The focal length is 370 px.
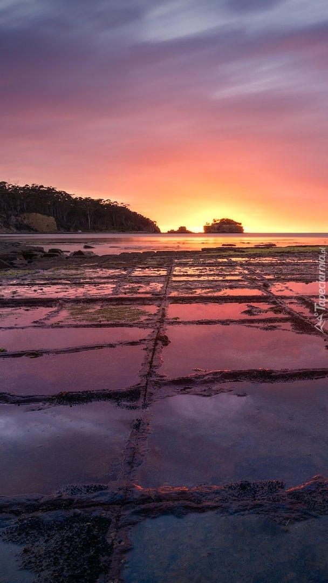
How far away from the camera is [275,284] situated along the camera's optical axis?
41.4 feet

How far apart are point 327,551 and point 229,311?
6.39 m

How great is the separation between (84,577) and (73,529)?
1.18ft

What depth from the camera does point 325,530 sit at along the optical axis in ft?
6.99

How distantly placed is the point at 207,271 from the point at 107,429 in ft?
46.3

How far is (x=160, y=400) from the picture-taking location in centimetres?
387

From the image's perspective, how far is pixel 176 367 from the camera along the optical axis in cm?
481

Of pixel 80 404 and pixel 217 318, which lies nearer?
pixel 80 404

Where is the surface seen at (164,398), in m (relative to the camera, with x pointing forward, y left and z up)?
(3.91, 0.00, -1.14)

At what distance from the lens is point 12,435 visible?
329 centimetres

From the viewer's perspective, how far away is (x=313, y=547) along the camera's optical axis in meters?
2.02

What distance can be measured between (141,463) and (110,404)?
3.63ft

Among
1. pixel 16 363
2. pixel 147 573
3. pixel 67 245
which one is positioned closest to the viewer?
pixel 147 573

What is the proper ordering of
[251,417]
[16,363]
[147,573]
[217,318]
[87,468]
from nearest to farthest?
1. [147,573]
2. [87,468]
3. [251,417]
4. [16,363]
5. [217,318]

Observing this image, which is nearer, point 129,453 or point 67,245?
point 129,453

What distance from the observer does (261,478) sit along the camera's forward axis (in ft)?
8.54

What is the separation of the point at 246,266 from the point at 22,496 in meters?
17.5

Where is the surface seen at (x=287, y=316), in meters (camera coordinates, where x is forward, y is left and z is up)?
(7.64, -2.57, -0.51)

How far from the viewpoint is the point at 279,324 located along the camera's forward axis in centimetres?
696

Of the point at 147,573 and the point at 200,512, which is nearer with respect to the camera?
the point at 147,573

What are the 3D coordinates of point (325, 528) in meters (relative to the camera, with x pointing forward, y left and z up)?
(2.15, -0.94, -1.38)

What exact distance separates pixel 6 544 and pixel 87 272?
15.3 meters

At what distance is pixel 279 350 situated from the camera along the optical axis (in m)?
5.45
